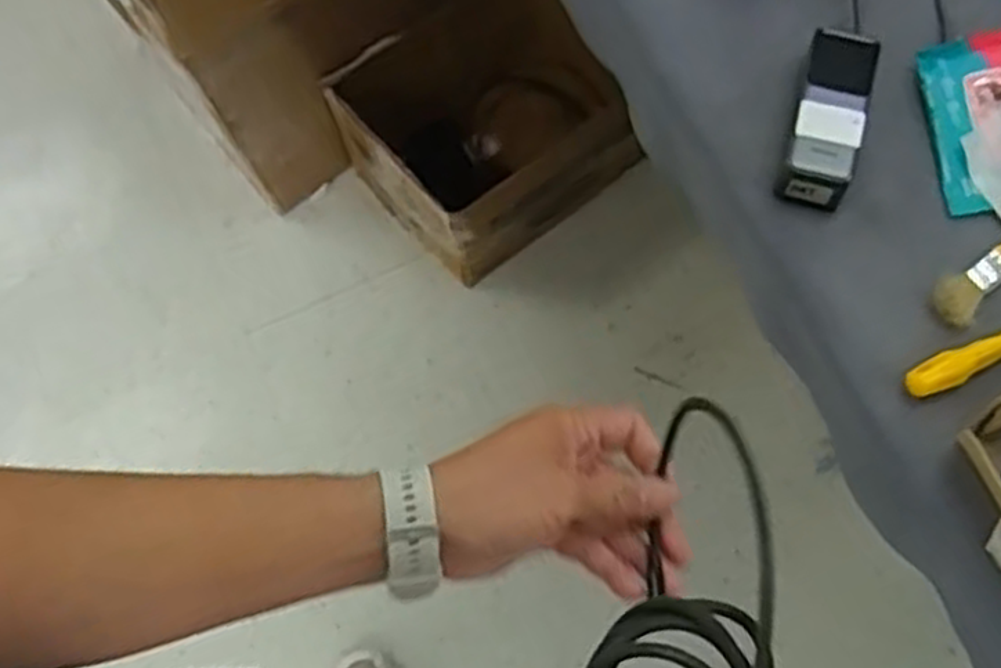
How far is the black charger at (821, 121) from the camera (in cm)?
76.5
